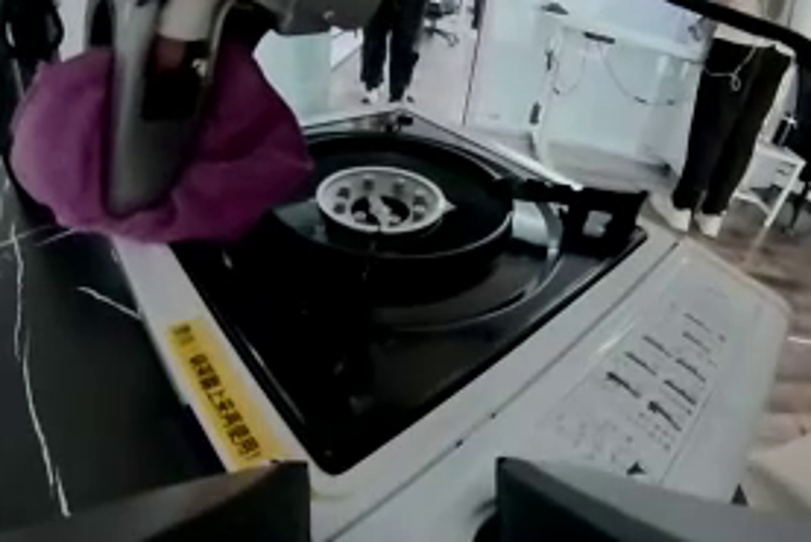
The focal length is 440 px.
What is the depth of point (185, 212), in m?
0.17
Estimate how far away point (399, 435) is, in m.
0.12
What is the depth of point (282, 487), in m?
0.08
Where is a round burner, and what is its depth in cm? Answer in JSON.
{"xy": [396, 203], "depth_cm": 23.7}
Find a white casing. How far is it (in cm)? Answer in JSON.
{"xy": [636, 347], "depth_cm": 15.4}
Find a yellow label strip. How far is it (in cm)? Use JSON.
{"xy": [206, 373], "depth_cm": 13.1}
